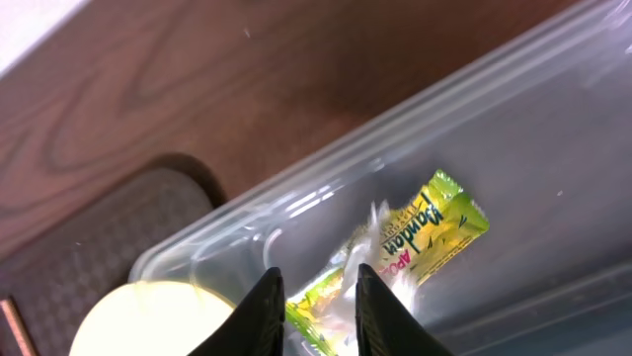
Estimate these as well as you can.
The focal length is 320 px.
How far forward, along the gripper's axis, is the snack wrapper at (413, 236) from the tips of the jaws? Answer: 8.4 cm
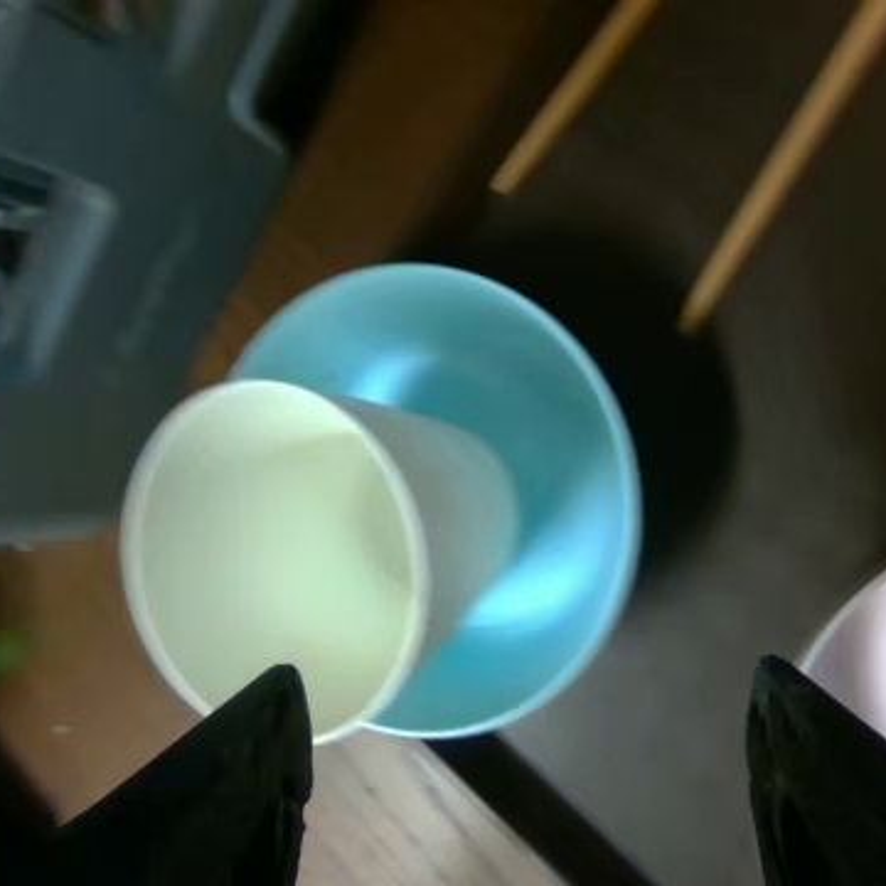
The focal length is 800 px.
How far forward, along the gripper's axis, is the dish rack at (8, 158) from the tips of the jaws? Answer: 12.7 cm
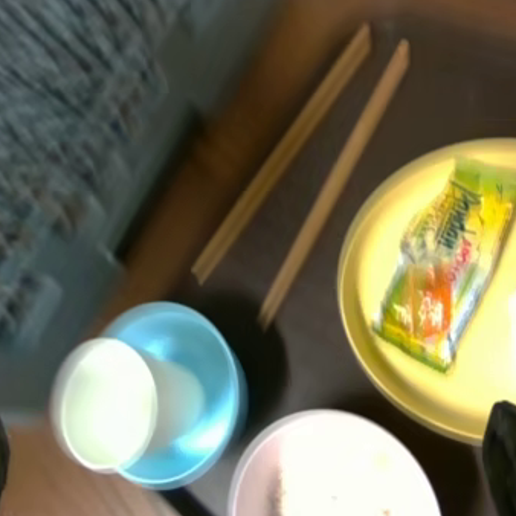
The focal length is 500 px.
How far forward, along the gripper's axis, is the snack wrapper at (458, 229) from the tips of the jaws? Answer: 23.5 cm
